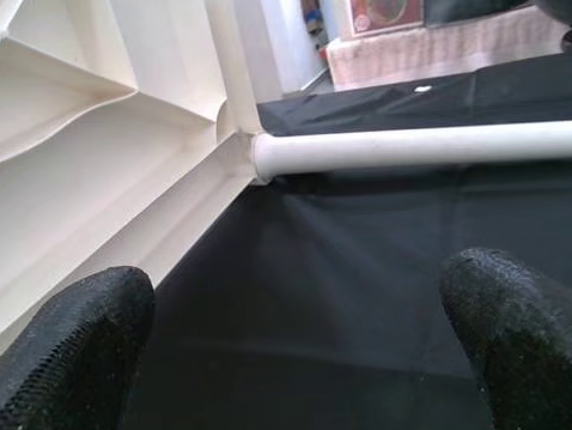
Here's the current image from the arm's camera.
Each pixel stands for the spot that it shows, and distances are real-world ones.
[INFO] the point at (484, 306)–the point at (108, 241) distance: 23.6 cm
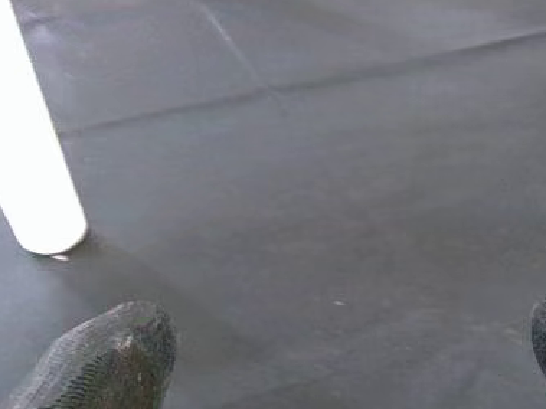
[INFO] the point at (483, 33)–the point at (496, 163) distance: 17.8 cm
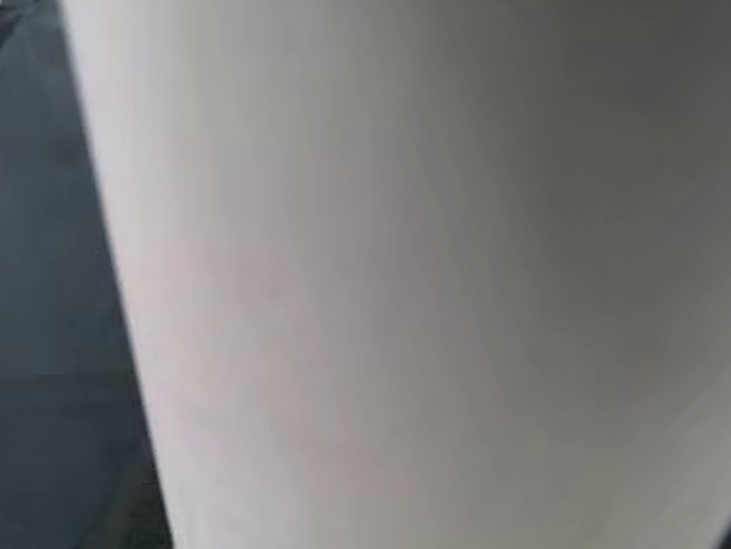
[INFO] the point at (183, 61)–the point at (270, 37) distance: 0.5 cm
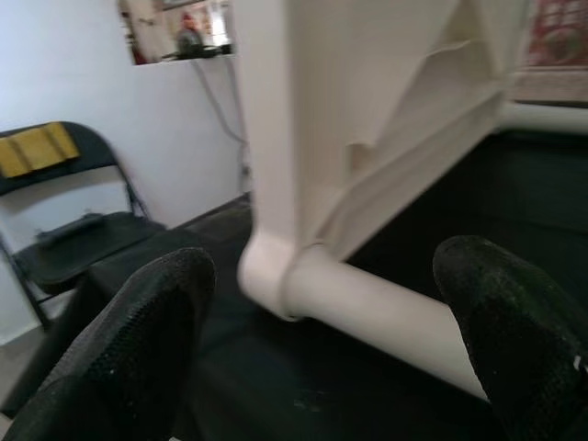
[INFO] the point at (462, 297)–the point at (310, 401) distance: 13.7 cm
